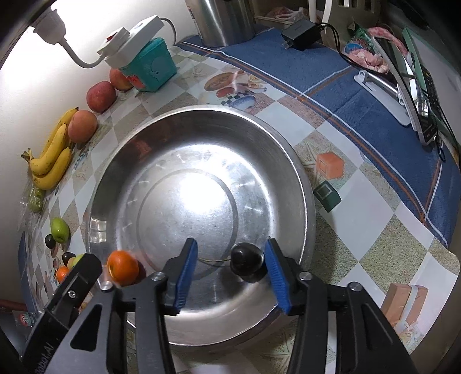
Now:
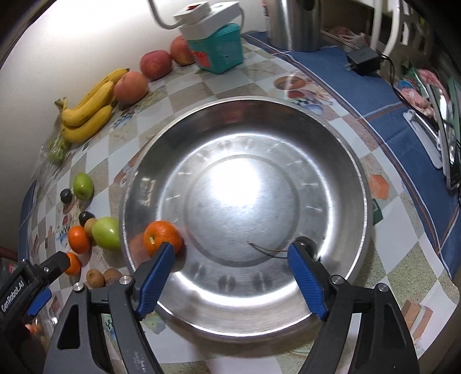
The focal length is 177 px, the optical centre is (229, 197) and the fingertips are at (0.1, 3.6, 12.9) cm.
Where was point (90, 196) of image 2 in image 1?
[67, 238]
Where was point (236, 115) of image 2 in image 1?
[165, 133]
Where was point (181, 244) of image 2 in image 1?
[138, 269]
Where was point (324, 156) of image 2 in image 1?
[254, 151]
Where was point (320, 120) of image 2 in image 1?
[241, 114]
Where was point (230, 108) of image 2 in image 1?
[157, 128]
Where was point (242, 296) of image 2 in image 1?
[198, 308]
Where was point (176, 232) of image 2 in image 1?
[132, 259]
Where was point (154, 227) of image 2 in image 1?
[112, 259]
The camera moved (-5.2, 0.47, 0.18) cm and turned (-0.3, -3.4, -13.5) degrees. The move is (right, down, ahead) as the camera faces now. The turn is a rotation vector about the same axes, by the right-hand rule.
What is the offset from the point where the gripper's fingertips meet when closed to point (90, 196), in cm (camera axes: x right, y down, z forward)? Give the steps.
In image 1: (67, 238)
Lens distortion: too large to triangulate
Depth ≈ 21.2 cm
Right of the camera ≈ -21.6 cm
Down from the camera ≈ -0.2 cm
From the fingertips = (right, down, depth) − fingertips = (-21.6, -0.2, 21.2) − (0.1, 3.6, 12.9) = (-21.7, -3.8, 8.3) cm
Between the fingers? no
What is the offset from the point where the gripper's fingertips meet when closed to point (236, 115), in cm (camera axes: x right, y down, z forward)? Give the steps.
In image 1: (165, 133)
Lens distortion: too large to triangulate
Depth ≈ 18.6 cm
Right of the camera ≈ 0.8 cm
Down from the camera ≈ -9.4 cm
From the fingertips = (right, down, depth) − fingertips = (0.8, -9.4, 18.6) − (0.1, 3.6, 12.9) = (0.7, -13.0, 5.7) cm
Between the fingers? no
